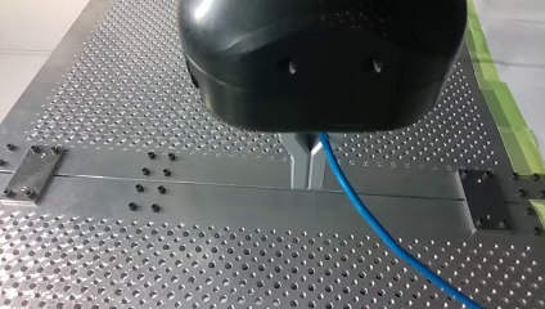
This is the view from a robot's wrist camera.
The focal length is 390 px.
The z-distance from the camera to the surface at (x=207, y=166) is 566 millimeters.
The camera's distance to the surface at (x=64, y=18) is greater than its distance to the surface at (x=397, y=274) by 349 millimeters.
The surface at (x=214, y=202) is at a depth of 527 millimeters.
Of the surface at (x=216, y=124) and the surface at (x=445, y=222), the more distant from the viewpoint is the surface at (x=216, y=124).
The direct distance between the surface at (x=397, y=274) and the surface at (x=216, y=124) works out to 348 millimeters.
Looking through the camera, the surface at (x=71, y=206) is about 520 millimeters away.
